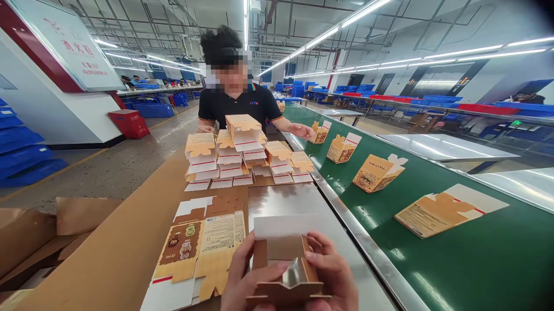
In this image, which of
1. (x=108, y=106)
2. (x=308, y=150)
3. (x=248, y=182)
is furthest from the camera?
(x=108, y=106)

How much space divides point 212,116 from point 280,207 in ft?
2.635

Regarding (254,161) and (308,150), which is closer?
(254,161)

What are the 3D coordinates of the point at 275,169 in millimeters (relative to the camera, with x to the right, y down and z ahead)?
(6, 63, 479)

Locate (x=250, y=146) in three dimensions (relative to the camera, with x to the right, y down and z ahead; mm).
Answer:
(-66, -37, 369)

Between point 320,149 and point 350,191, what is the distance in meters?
0.391

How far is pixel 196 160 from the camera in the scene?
1.307ft

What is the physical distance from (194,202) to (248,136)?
29.1cm

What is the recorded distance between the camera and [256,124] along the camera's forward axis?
33.7 cm

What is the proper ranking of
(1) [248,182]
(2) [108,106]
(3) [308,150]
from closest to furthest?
(1) [248,182] < (3) [308,150] < (2) [108,106]

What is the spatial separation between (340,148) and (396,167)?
0.701 ft

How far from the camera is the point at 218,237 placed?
29.4 centimetres

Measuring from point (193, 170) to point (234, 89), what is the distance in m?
0.606

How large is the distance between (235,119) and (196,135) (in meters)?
0.142

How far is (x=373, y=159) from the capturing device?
1.360 feet

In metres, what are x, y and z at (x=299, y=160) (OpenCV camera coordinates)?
(0.102, 0.022, 0.530)

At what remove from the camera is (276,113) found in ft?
2.967

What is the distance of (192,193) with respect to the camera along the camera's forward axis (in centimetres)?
42.5

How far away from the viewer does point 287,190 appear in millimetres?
473

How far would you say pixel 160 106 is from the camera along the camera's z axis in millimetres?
3339

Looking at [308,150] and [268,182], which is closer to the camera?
[268,182]

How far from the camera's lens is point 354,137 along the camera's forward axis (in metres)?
0.584
